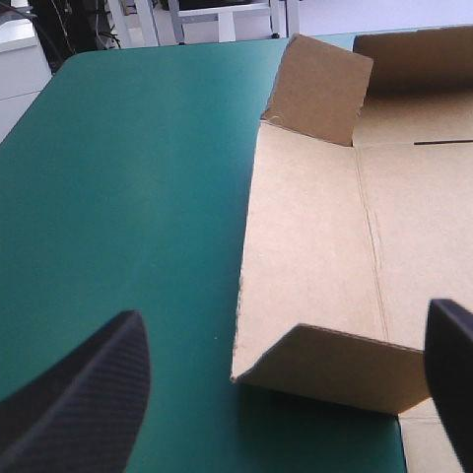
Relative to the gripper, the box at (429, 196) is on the right.
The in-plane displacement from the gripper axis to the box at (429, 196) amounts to 132 mm to the right and 67 mm down.
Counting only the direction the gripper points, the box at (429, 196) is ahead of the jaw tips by 302 mm.
